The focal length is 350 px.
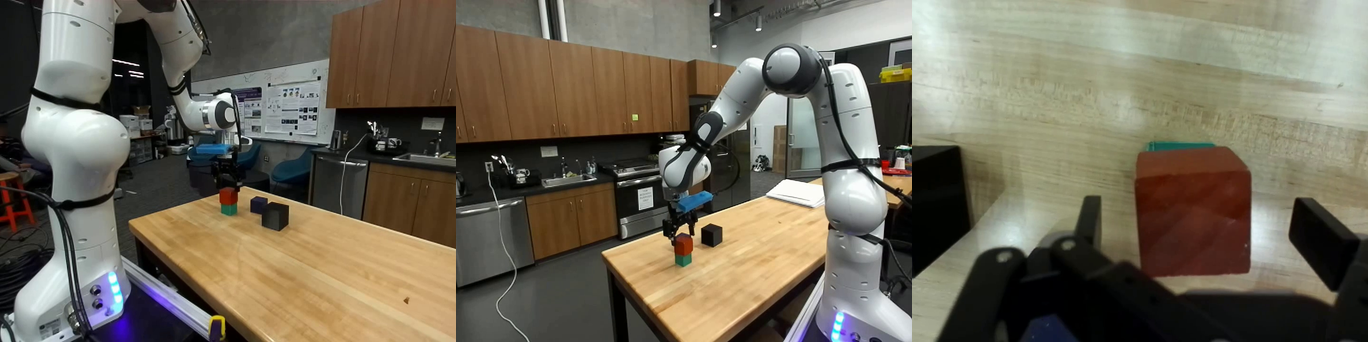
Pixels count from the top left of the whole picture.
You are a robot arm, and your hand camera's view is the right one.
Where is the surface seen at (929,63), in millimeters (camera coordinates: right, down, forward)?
(-143, -74, 235)

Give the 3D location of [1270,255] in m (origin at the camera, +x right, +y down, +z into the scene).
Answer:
(0.095, 0.062, 0.258)

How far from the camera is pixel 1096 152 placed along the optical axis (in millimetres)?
245

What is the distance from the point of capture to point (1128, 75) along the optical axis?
0.23 metres

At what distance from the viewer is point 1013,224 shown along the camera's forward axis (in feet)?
0.86

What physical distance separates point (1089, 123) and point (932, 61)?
0.11 metres

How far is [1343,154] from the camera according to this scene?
0.24 m

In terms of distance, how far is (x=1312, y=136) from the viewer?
0.773 feet

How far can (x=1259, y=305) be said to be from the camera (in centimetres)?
9.1

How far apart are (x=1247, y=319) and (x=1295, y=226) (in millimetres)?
86

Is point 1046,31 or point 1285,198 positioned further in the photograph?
point 1285,198

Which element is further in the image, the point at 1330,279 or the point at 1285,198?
the point at 1285,198

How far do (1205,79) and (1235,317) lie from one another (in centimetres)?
17.4

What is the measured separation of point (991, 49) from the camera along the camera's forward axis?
0.758 ft

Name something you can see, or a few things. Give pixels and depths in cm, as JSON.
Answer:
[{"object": "orange block", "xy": [1193, 223], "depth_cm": 14.5}]

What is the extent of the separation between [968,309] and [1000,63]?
0.19 metres

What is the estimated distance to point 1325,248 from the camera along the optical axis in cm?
13.4

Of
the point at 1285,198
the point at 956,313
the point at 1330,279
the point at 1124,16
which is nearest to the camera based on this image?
the point at 956,313
